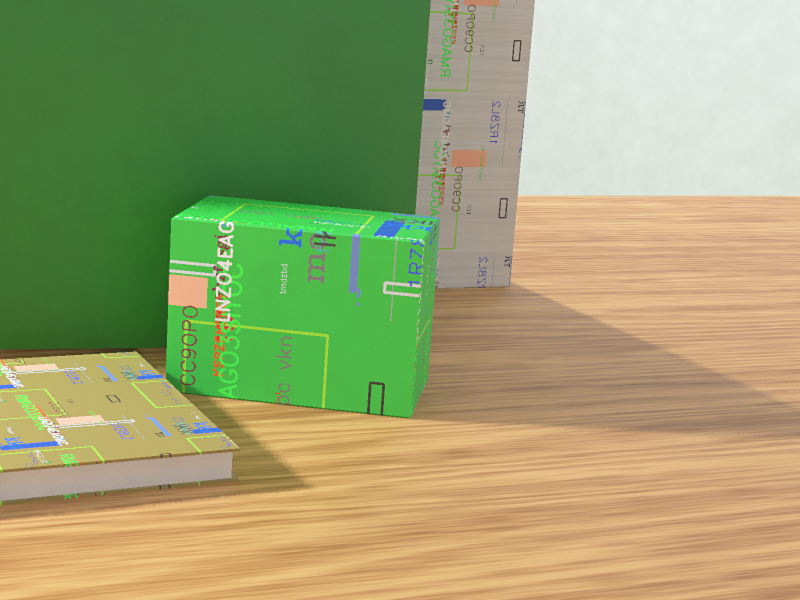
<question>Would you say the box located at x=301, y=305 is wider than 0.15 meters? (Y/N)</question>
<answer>N</answer>
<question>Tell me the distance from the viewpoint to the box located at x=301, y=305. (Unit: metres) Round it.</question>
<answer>0.58</answer>
